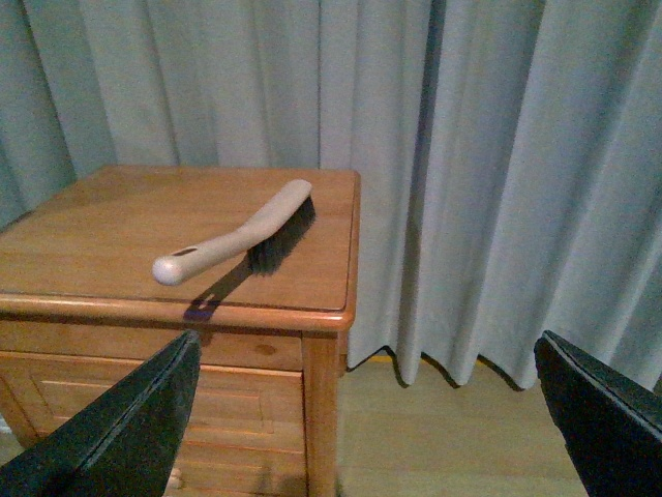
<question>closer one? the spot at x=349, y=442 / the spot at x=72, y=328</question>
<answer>spot at x=72, y=328</answer>
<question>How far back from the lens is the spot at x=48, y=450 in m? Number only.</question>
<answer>0.063</answer>
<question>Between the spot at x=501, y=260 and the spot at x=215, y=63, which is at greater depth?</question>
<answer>spot at x=501, y=260</answer>
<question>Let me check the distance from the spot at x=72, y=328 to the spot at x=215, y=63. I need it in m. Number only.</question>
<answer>0.471</answer>
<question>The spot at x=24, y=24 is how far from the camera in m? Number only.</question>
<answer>0.664</answer>
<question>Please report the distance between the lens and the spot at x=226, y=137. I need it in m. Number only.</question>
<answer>0.754</answer>
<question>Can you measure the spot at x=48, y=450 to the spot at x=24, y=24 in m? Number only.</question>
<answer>0.854</answer>
